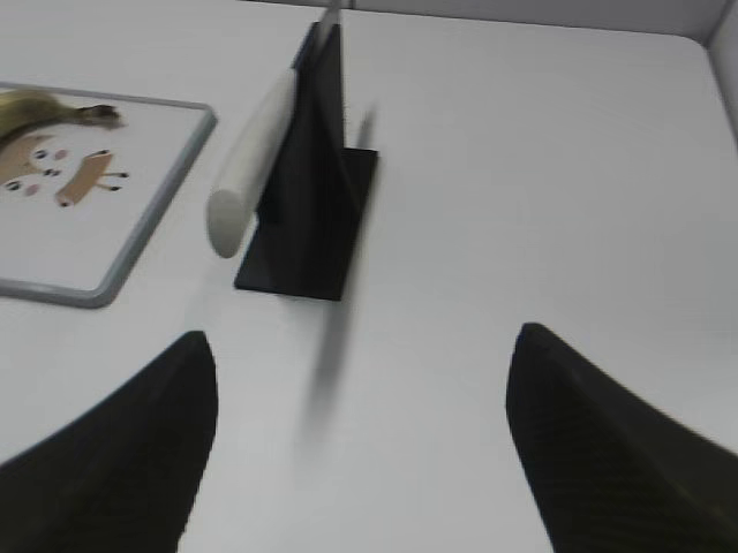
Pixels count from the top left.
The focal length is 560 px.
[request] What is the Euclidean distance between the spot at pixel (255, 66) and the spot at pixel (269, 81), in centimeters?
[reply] Just about 3.0 cm.
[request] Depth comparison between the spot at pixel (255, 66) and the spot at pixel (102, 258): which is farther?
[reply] My answer is the spot at pixel (255, 66).
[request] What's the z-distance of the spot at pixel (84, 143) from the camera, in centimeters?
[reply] Its depth is about 49.6 cm.
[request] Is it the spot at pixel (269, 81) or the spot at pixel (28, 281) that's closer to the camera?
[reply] Pretty sure it's the spot at pixel (28, 281).
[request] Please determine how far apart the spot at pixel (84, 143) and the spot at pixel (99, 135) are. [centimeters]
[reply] 1.4 cm or so.
